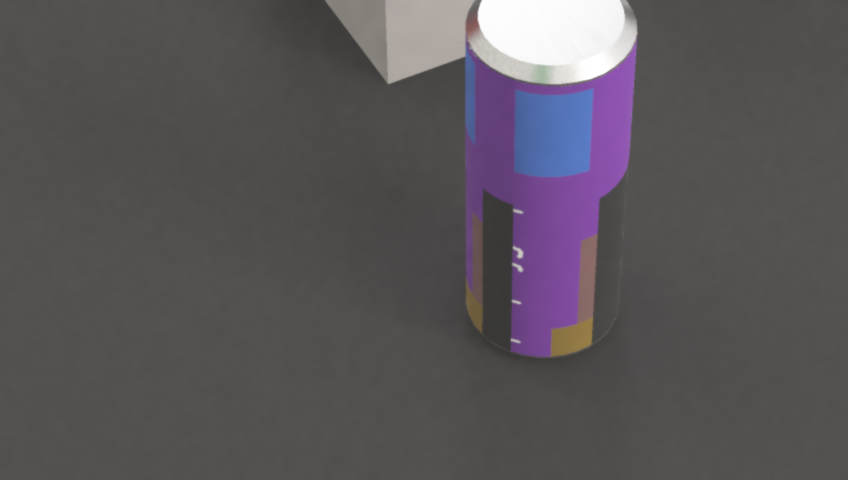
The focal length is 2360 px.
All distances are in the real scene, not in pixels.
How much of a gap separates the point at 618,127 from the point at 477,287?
0.088 m

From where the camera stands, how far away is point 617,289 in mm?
802

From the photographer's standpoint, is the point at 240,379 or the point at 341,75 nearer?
the point at 240,379

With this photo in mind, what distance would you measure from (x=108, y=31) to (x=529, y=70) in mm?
268

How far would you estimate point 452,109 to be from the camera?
893 millimetres

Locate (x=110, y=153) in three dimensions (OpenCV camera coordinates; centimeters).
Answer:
(-11.7, -3.2, 88.0)

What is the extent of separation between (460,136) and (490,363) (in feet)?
0.369

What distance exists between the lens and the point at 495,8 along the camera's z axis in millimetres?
729

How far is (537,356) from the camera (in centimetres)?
80.1

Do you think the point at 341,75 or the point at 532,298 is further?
the point at 341,75

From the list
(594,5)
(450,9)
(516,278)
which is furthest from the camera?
(450,9)

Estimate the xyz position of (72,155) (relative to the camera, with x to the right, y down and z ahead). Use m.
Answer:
(-0.131, -0.031, 0.879)

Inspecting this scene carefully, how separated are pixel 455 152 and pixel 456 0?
0.060m

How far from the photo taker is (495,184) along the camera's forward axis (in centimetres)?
75.0

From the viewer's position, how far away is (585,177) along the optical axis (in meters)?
0.742

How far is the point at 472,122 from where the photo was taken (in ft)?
2.440

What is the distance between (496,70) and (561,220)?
0.063m

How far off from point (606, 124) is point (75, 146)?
24.1cm

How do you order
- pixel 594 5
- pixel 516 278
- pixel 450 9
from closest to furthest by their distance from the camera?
pixel 594 5 < pixel 516 278 < pixel 450 9

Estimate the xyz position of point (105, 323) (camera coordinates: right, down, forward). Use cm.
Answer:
(-11.1, 2.9, 82.1)

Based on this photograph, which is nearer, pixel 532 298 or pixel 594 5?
pixel 594 5

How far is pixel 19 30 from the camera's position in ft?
3.046

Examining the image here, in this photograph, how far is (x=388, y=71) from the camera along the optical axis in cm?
89.9
